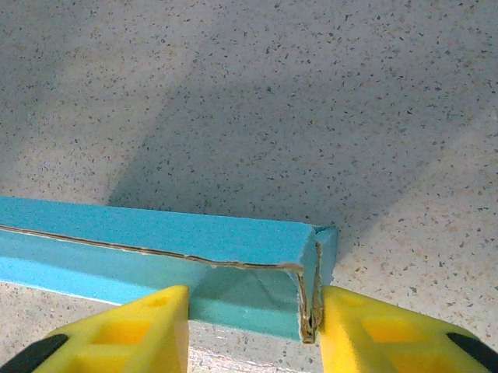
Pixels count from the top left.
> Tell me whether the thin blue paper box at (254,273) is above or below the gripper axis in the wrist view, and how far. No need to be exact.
Up: 2 centimetres
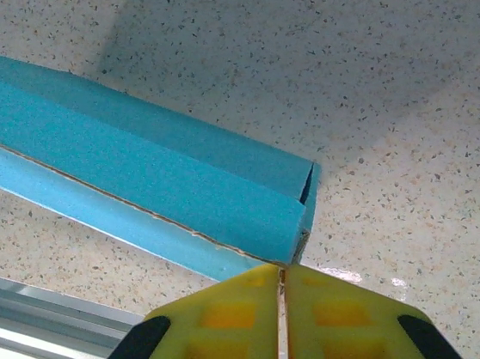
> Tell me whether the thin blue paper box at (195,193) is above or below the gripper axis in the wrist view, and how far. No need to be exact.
Up: 1 centimetre
